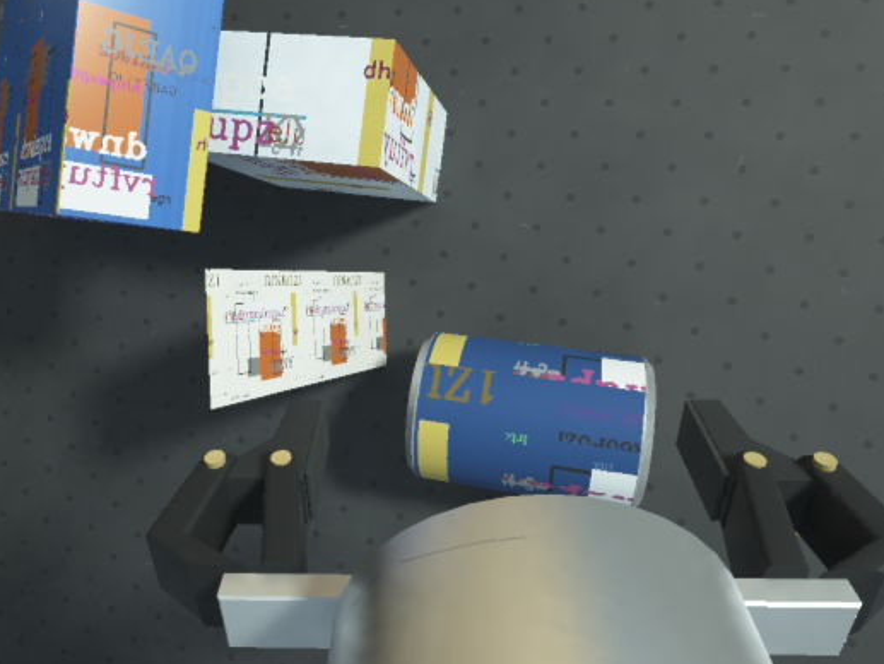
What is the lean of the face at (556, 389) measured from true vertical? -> 56 degrees
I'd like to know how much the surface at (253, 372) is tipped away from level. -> 78 degrees
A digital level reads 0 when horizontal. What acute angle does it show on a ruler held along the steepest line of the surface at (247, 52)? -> 0 degrees
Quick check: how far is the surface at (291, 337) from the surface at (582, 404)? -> 0.133m
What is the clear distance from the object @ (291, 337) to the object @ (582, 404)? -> 0.030m
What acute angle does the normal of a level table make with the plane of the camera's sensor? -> 79 degrees
